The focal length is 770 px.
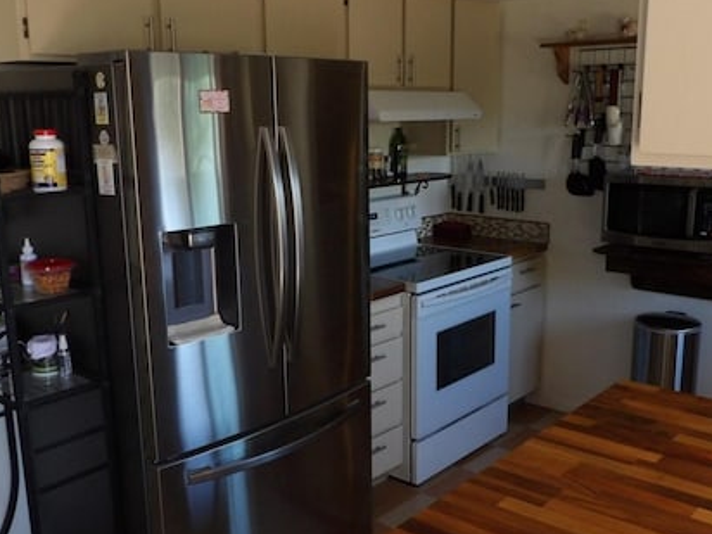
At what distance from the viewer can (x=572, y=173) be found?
3.90 meters

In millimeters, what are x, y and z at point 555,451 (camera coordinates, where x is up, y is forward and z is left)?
(-397, 1636, -428)

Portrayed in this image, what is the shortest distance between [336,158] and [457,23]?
160cm

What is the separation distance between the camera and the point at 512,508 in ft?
4.61

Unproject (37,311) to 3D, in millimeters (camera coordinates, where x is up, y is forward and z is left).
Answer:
(-141, 2429, 996)

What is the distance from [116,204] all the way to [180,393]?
562 millimetres

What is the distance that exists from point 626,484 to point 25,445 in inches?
63.0

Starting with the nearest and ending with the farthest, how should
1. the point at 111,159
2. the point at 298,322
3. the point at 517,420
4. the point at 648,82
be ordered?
the point at 648,82 < the point at 111,159 < the point at 298,322 < the point at 517,420

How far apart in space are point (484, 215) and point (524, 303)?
59 cm

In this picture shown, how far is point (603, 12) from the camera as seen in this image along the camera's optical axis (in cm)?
370

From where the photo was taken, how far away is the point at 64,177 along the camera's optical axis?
2.19m

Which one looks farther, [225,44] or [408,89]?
[408,89]

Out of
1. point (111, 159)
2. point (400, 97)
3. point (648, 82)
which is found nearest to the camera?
point (648, 82)

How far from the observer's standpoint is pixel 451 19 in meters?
3.73

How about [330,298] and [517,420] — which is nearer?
[330,298]

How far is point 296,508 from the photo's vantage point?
2572 mm

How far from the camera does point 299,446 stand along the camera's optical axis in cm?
253

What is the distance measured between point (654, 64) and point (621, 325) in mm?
2940

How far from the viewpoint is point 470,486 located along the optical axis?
4.88ft

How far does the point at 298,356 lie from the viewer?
2.49 meters

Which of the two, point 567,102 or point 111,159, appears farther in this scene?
point 567,102

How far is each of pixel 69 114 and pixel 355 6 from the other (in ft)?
4.80

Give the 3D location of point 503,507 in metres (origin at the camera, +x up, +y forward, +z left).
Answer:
(-0.44, 1.41, -0.27)
